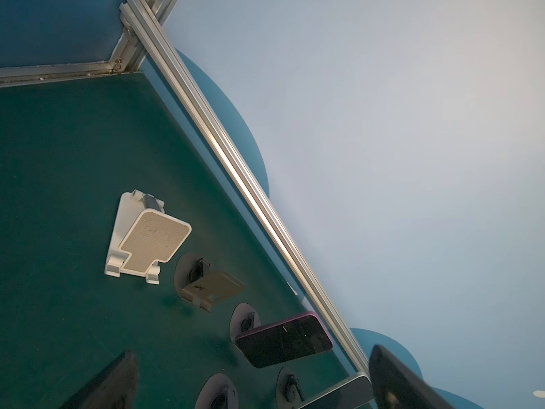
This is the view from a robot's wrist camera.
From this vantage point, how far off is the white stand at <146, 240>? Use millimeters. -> 262
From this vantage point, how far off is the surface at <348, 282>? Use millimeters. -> 542
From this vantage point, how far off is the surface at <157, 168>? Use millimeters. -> 382
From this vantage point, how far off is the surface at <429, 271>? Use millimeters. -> 472
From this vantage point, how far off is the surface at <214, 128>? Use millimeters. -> 407
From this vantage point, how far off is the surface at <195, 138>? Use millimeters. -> 475
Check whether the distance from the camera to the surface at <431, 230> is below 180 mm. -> no
